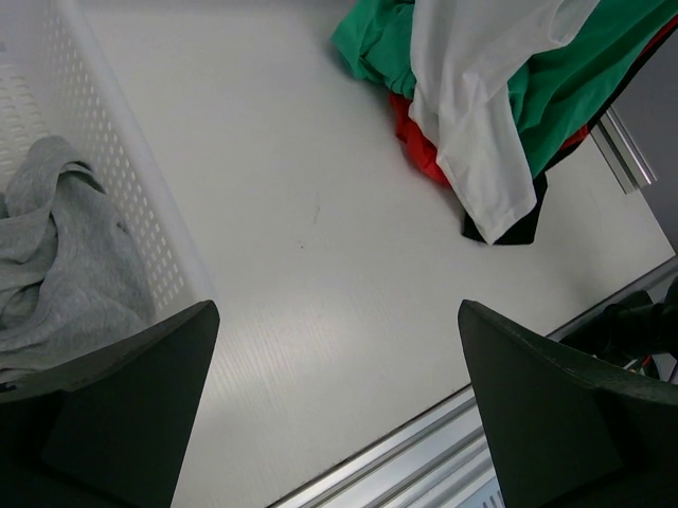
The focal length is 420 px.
The z-distance from the camera to the grey garment at (53, 265) is 27 centimeters.
From where the picture was taken, the point at (499, 16) is about 43 centimeters away.
Looking through the camera, the point at (177, 296) is about 29 centimeters away.
From where the picture was taken, the point at (147, 167) is about 28 centimeters away.
The camera sees the point at (587, 69) at a depth of 44 centimeters.
The z-distance from the camera to the point at (130, 98) is 40 centimeters.
Ranking the point at (616, 130) and the point at (438, 152) by depth, the farther comes out as the point at (616, 130).
distance from the grey garment at (53, 265) to the point at (499, 16) is roughly 47 centimeters
